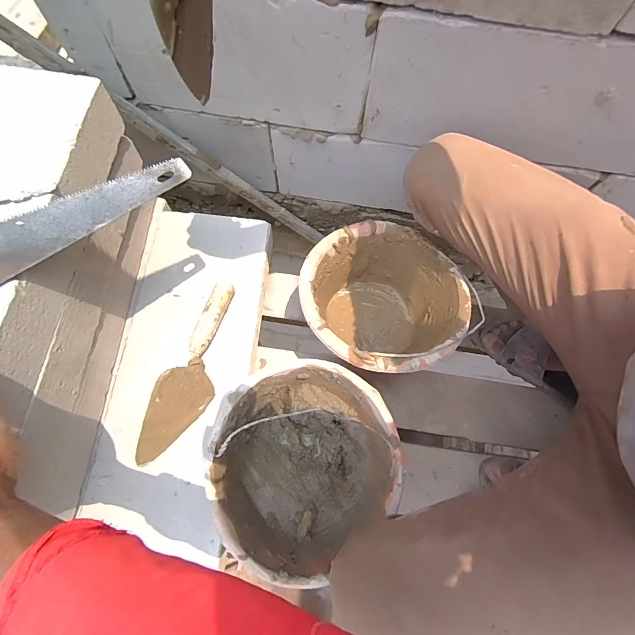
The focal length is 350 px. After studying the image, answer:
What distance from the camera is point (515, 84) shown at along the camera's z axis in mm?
491

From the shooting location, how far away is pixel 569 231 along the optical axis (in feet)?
1.408

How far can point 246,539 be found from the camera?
42.0cm

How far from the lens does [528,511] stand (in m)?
0.331

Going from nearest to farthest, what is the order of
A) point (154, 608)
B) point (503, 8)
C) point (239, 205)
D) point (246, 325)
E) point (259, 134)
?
point (154, 608) → point (503, 8) → point (246, 325) → point (259, 134) → point (239, 205)

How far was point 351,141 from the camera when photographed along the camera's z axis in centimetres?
62.8

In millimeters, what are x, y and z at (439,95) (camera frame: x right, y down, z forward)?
(183, -332, 522)

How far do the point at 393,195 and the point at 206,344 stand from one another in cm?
50.9

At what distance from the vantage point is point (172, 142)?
668 millimetres

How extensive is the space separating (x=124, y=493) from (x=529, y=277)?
633 mm

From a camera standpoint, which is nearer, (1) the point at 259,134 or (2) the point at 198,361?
(2) the point at 198,361

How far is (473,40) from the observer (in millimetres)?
445

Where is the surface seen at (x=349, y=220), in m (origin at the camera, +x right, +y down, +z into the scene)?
(0.080, -0.242, 0.869)

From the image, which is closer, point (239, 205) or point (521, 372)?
point (521, 372)

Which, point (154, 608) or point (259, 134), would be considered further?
point (259, 134)

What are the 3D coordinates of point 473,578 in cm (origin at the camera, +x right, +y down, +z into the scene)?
(12.7, 21.3, 28.3)

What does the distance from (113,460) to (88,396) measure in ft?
0.334

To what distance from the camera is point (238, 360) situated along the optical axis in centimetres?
57.2

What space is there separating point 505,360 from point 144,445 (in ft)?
2.080

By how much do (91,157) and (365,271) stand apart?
442 mm

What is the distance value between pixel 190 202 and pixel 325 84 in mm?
510

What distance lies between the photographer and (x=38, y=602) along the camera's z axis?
17.4 cm

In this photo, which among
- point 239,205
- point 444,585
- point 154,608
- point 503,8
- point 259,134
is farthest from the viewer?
point 239,205
